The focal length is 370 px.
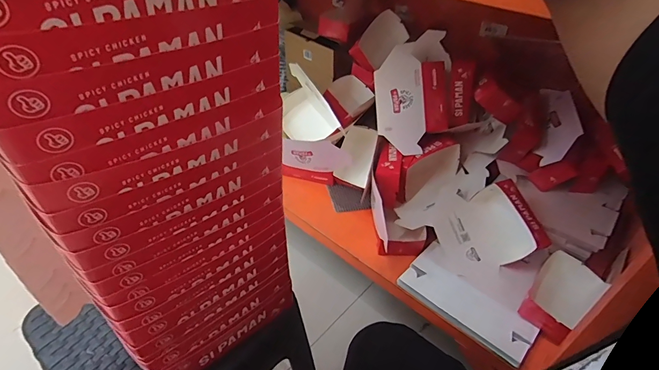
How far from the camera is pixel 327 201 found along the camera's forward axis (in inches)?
41.63

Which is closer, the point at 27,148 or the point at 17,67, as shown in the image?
the point at 17,67

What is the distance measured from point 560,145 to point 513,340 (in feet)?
1.575

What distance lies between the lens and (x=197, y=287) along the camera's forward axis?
0.353 meters

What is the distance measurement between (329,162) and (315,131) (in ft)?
0.424

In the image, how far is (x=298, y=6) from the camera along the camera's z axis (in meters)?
1.584

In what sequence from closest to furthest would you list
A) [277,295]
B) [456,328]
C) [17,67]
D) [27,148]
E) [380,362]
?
[17,67] → [27,148] → [277,295] → [380,362] → [456,328]

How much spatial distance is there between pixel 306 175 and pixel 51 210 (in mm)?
907

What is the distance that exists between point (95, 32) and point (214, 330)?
0.328 metres

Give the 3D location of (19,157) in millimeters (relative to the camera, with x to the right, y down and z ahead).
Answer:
(-170, -15, 202)

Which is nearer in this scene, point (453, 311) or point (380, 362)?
point (380, 362)

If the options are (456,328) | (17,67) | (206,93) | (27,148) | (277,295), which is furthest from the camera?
(456,328)

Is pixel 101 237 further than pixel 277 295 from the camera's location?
No

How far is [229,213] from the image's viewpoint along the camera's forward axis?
335 millimetres

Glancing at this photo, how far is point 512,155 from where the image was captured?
0.977 meters

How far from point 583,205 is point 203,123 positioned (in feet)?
3.307

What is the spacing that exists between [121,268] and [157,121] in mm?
129

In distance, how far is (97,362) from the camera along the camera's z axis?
0.453 metres

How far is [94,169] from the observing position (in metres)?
0.230

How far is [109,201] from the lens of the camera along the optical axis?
24.7 cm

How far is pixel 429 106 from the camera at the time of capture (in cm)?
94.2

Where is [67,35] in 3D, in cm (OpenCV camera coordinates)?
(-13.0, -7.4, 18.3)

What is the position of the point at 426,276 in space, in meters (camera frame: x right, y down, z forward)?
(0.224, 0.212, 0.852)
